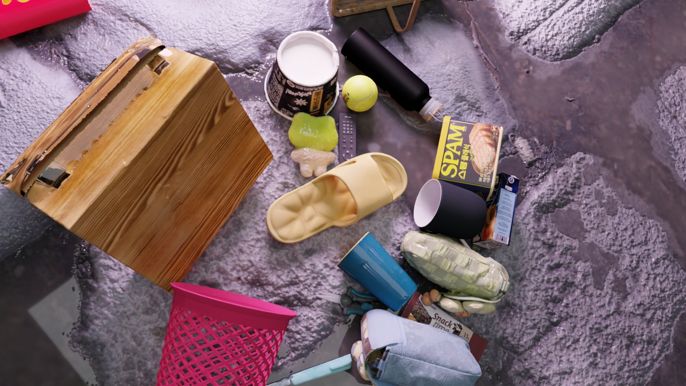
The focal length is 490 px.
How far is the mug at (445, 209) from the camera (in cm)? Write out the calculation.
Edges: (415, 200), (485, 221)
Real size across the line of sight: about 12.4 cm
Size in pixels = sqrt((485 - 415)^2 + (221 - 200)^2) = 73 px
Distance from the camera = focal length * real size / size in pixels = 490 * 12.4 / 73 = 83.2 cm
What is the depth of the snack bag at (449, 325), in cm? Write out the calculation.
Edges: (407, 302), (485, 348)
Real size across the line of sight: about 15.5 cm
Size in pixels = sqrt((485 - 407)^2 + (348 - 302)^2) = 91 px
Distance from the camera = focal length * real size / size in pixels = 490 * 15.5 / 91 = 83.5 cm
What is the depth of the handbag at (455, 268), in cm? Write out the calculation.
Edges: (400, 245), (505, 294)
Real size across the line of sight: about 19.4 cm
Size in pixels = sqrt((505 - 400)^2 + (294 - 245)^2) = 116 px
Distance from the camera = focal length * real size / size in pixels = 490 * 19.4 / 116 = 81.9 cm
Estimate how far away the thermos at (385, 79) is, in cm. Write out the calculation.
Edges: (348, 38), (435, 113)
Real size across the line of sight: about 21.5 cm
Size in pixels = sqrt((435 - 348)^2 + (113 - 38)^2) = 115 px
Distance from the camera = focal length * real size / size in pixels = 490 * 21.5 / 115 = 91.6 cm
